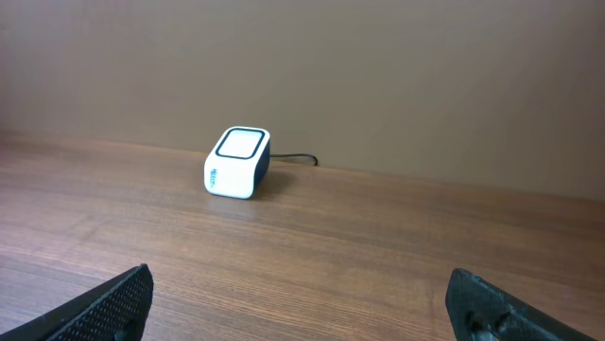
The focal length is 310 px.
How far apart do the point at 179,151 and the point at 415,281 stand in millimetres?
561

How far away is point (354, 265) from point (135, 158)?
0.52 meters

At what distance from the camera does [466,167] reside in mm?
576

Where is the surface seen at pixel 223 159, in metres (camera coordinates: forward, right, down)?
(0.503, -0.125, -0.016)

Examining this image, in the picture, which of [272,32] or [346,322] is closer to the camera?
[346,322]

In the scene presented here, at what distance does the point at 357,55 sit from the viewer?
541 millimetres

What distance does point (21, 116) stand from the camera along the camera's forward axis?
2.575 feet

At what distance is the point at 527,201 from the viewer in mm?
528

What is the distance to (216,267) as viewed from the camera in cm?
36.4

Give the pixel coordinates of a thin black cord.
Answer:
(295, 155)

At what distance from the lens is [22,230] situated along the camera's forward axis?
41.9 cm

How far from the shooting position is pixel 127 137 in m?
0.73

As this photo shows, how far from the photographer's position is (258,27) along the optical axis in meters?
0.56

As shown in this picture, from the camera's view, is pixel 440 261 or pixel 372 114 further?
pixel 372 114

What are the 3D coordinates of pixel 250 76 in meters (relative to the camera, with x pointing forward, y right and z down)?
(0.602, -0.096, -0.183)

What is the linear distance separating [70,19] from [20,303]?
597 millimetres

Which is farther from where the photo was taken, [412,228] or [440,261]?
[412,228]

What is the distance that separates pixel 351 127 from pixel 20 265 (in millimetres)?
528
